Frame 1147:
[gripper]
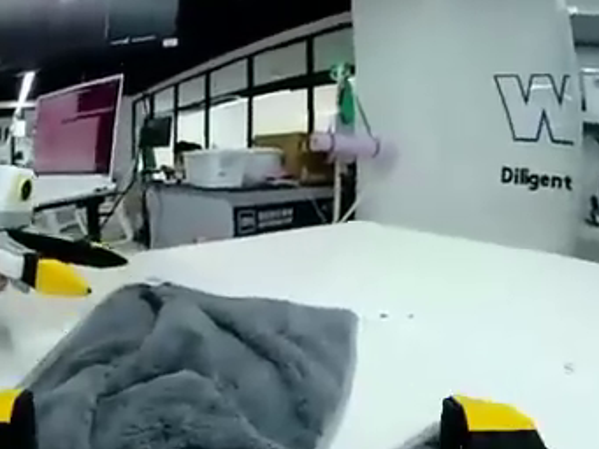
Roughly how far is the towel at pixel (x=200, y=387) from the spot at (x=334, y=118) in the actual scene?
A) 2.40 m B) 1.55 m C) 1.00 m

A

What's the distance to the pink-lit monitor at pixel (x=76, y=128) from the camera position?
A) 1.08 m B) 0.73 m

B

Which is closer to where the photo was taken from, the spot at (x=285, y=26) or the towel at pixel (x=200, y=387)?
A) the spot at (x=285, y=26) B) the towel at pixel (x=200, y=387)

B

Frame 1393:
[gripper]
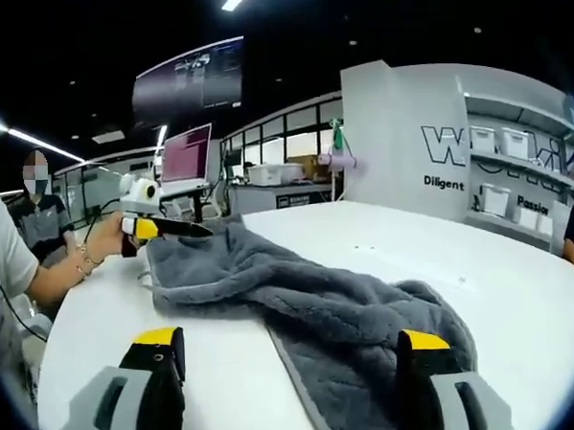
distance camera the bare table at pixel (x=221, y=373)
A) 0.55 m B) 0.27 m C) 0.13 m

C

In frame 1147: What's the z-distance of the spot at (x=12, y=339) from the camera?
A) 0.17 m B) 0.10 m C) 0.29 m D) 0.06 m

C

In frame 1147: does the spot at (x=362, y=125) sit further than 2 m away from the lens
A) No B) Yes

B

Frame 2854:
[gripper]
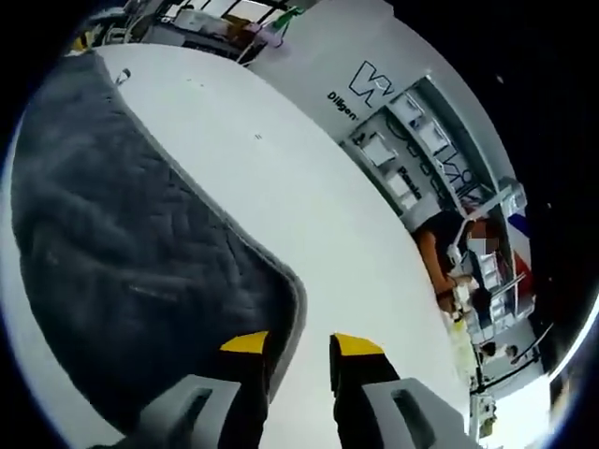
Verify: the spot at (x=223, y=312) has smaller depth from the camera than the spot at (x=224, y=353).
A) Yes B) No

B

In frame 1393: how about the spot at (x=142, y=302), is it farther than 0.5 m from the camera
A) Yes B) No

B

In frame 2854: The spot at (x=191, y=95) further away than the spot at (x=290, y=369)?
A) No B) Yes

B

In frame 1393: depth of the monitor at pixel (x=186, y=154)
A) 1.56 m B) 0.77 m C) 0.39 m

B

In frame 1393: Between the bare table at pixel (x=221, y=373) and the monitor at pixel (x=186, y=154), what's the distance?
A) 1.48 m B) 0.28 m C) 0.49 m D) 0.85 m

D

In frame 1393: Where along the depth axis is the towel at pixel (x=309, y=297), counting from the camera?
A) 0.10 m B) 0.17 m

B

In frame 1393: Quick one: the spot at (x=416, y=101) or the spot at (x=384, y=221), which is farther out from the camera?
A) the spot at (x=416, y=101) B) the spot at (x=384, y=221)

A

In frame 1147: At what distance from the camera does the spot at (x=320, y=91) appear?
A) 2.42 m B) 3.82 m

B

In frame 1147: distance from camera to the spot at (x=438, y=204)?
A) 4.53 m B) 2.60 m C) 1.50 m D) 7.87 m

B

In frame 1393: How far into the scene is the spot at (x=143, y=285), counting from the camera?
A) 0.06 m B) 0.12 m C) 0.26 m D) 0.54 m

C

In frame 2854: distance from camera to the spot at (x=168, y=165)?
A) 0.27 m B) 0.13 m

B

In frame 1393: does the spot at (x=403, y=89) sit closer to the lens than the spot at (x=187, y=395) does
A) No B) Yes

A

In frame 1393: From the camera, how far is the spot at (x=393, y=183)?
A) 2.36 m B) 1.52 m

A

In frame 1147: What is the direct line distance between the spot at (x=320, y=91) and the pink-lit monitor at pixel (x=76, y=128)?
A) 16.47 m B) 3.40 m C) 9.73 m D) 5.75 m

B

